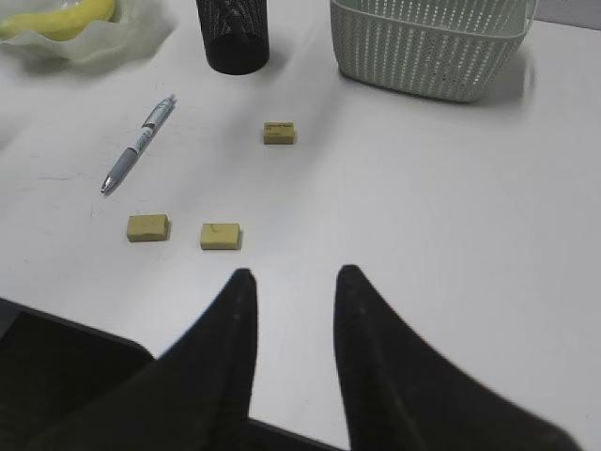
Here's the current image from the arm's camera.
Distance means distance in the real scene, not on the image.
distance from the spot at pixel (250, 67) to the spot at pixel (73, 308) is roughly thirty-two centimetres
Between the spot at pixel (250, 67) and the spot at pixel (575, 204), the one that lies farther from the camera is the spot at pixel (250, 67).
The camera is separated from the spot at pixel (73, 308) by thirty-six centimetres.
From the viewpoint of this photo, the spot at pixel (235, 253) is thirty-nine centimetres away.
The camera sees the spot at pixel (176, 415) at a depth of six centimetres.
